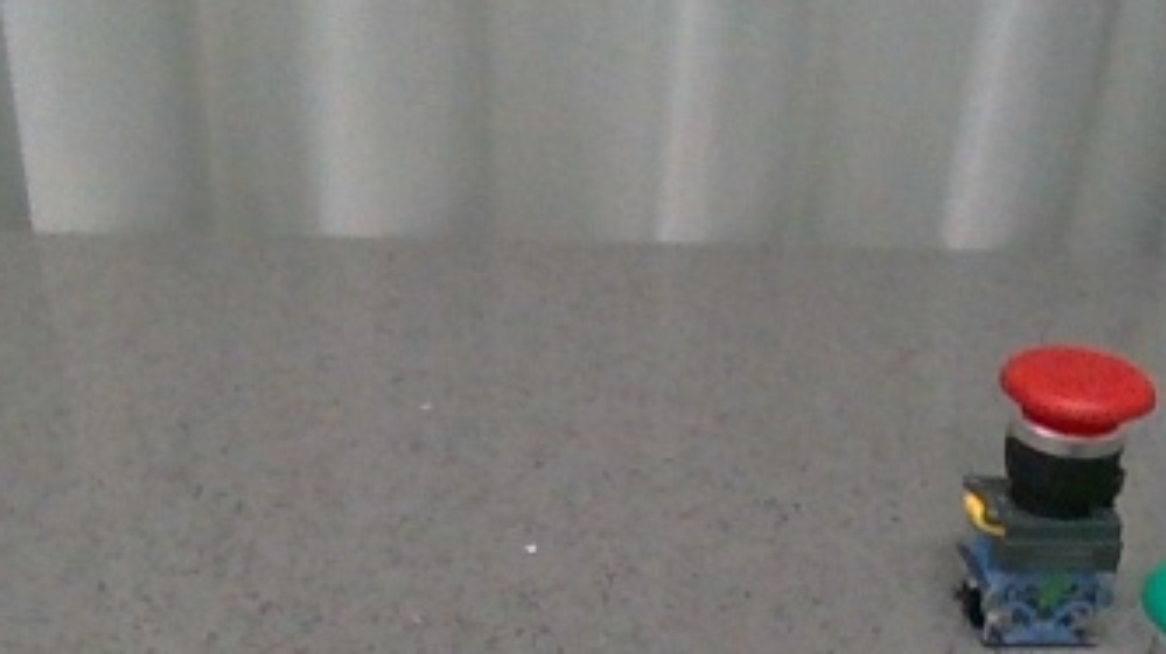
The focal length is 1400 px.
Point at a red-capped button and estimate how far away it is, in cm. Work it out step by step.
Location: (1076, 389)
Opposite edges: (1003, 391), (1153, 391)
Size in pixels = 1153 − 1003 = 150 px
Actual size ≈ 3.6 cm
Depth = focal length × actual size / size in pixels = 1400 × 3.6 / 150 = 33.6 cm
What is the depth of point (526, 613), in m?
0.391
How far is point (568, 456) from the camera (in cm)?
47.6
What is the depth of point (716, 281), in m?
0.630
